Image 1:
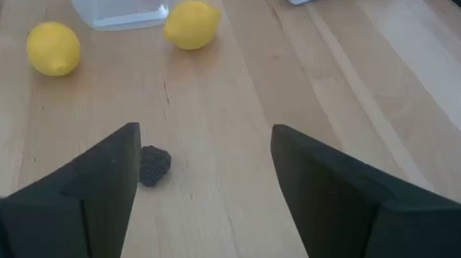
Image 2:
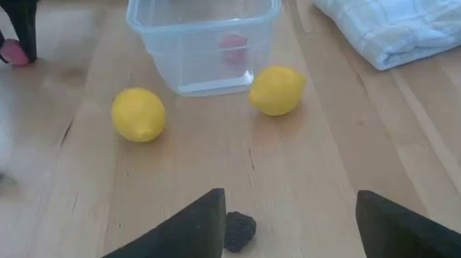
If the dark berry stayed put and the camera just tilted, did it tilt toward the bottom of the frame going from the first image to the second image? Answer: no
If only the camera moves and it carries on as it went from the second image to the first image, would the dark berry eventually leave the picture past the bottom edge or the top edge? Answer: the top edge
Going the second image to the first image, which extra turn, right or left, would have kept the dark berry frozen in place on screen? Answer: left
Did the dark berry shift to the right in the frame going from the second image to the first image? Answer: no
